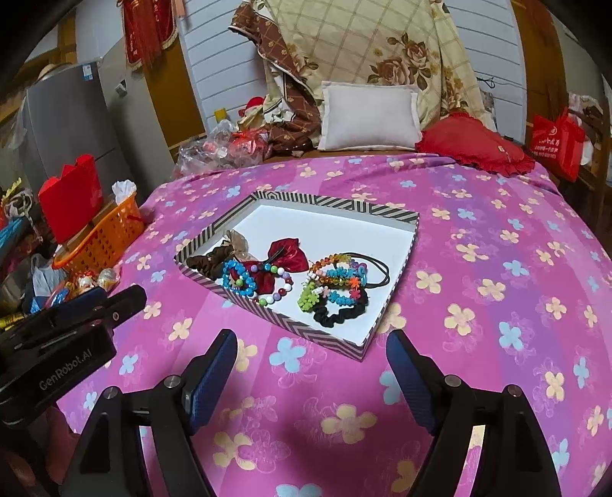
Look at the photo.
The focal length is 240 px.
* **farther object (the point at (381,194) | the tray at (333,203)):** The point at (381,194)
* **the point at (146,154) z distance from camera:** 1242 mm
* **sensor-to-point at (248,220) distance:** 448 mm
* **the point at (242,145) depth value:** 841 mm
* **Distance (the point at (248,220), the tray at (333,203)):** 174 mm
